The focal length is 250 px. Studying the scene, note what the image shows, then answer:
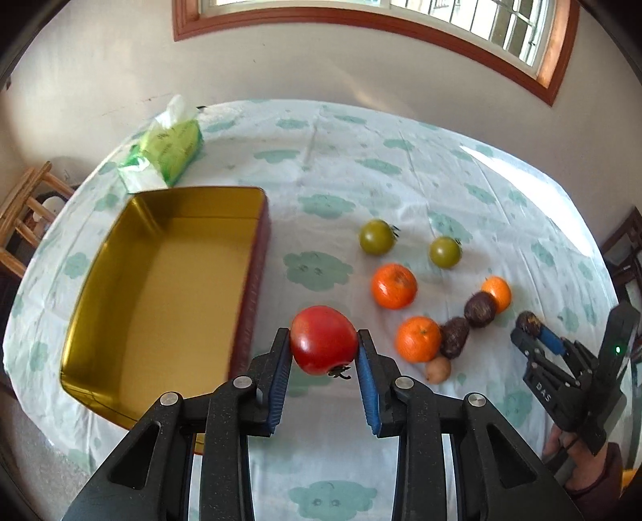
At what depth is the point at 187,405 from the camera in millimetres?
65

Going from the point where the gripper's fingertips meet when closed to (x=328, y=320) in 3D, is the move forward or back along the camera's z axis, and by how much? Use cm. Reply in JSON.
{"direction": "back", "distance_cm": 2.2}

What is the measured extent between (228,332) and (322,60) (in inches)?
35.21

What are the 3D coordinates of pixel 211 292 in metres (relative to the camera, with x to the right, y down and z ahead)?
(-0.106, 0.020, 0.219)

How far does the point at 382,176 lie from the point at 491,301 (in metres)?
0.227

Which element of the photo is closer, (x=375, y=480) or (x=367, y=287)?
(x=375, y=480)

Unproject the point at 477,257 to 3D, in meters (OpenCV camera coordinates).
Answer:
(0.198, -0.017, 0.271)

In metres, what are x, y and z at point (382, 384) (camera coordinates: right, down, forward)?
(0.020, 0.038, 0.076)

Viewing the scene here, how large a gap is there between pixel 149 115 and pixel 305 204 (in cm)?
110.6

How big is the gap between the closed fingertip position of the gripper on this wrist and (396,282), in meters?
0.102

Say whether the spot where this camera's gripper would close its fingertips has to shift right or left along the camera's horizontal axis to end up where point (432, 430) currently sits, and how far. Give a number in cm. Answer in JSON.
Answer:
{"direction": "right", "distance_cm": 3.0}

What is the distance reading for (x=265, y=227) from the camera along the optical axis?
228 mm

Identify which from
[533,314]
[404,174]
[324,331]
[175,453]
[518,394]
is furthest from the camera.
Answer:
[404,174]

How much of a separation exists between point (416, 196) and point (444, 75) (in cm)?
73.2

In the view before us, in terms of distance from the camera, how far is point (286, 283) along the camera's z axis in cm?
23.2

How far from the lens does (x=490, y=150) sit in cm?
47.0

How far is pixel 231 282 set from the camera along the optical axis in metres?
0.227

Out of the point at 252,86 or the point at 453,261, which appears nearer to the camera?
the point at 453,261

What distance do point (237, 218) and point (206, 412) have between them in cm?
23.4

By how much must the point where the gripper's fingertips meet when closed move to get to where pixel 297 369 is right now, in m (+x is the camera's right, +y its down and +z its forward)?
(-0.021, 0.046, 0.060)

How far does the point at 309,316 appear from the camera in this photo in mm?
112

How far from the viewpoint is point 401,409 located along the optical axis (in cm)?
6.7

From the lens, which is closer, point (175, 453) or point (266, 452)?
point (175, 453)

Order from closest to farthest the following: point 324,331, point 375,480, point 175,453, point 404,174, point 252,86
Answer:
point 175,453, point 324,331, point 375,480, point 404,174, point 252,86

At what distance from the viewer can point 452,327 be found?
18.6 cm

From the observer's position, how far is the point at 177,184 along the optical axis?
30.3 cm

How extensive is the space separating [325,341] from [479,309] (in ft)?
0.618
